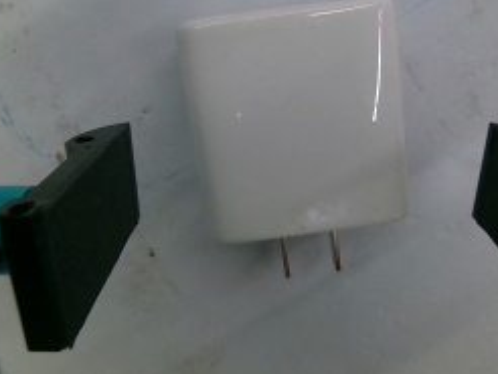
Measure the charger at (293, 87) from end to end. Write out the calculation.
Real span: about 4.6 cm
Edge pixels: (284, 9), (312, 232)
Span in the image = sqrt((312 - 284)^2 + (232 - 9)^2) = 225 px
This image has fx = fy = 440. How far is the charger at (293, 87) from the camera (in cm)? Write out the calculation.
Depth = focal length * real span / span in the image = 440 * 4.6 / 225 = 9.0 cm
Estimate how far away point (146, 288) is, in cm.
12.7
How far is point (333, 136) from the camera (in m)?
0.089
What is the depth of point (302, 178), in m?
0.091
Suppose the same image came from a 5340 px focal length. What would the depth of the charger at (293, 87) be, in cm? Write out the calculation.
Depth = focal length * real span / span in the image = 5340 * 4.6 / 225 = 109.2 cm
